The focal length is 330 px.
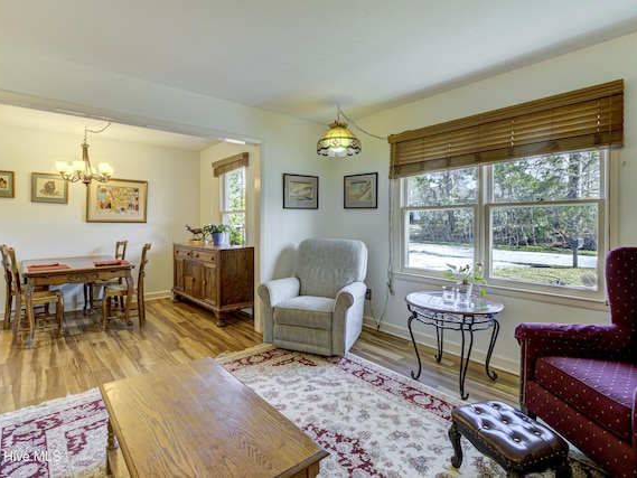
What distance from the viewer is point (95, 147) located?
462cm

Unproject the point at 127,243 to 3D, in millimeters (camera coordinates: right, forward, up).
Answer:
(-2746, 4707, -64)

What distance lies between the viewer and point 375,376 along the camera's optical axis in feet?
8.48

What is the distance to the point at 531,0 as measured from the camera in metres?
1.81

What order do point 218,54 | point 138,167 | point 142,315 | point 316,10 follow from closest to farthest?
point 316,10 → point 218,54 → point 142,315 → point 138,167

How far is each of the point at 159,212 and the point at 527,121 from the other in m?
4.93

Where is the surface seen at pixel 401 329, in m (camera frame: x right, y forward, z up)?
(0.87, 3.49, -0.96)

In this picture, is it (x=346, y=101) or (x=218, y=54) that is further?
(x=346, y=101)

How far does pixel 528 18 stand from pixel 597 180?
1.21 metres

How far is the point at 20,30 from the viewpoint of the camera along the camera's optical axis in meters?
2.08

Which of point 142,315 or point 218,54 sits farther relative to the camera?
point 142,315

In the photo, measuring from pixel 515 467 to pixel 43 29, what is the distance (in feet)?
11.1

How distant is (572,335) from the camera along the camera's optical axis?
1851 millimetres

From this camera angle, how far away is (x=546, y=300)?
252cm

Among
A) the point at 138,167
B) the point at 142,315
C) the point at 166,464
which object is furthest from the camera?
the point at 138,167

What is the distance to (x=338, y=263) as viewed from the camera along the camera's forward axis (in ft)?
11.3

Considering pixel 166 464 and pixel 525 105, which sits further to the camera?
pixel 525 105

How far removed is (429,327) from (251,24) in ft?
9.58

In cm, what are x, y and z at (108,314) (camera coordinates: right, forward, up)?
(-258, 402, -92)

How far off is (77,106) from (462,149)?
317 centimetres

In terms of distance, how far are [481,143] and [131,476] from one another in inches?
122

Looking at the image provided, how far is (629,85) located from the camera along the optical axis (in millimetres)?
2164

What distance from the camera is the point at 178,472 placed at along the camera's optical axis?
107 cm
